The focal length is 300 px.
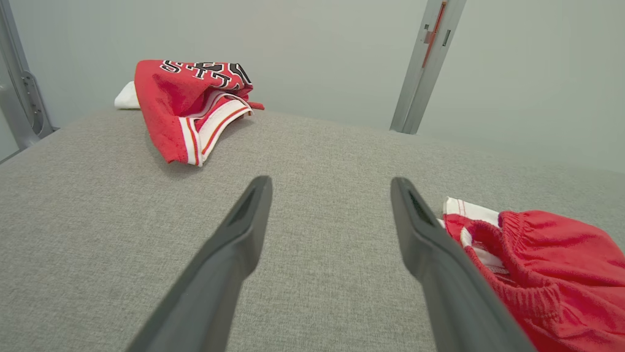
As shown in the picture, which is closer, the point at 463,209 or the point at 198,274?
the point at 198,274

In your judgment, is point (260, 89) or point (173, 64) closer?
point (173, 64)

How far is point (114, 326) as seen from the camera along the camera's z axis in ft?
0.602

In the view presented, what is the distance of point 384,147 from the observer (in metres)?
0.408

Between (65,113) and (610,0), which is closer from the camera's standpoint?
(610,0)

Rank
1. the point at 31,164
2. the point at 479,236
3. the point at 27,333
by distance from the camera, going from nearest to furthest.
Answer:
the point at 27,333, the point at 479,236, the point at 31,164

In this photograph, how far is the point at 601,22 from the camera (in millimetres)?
596

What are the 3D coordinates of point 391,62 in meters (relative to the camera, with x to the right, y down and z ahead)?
(0.183, -0.264, 0.688)

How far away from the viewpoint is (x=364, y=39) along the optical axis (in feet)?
2.177

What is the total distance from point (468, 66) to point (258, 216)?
0.749 meters

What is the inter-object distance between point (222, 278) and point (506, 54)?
80.1 cm

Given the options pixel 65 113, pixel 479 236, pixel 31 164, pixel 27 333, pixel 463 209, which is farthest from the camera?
pixel 65 113

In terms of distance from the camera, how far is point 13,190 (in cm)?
26.8

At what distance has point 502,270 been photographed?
208mm

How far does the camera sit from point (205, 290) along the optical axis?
0.220ft

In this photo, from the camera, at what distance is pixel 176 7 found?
658 mm

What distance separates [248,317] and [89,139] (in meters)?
0.291

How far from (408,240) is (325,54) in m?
0.677

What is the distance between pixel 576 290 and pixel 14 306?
0.357 metres

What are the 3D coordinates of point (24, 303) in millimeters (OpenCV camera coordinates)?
(-182, 81, 186)

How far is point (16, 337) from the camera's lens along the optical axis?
172 mm

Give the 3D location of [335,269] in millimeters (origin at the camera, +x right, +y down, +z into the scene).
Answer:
(18, 72, 231)

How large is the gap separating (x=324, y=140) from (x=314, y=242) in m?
0.179
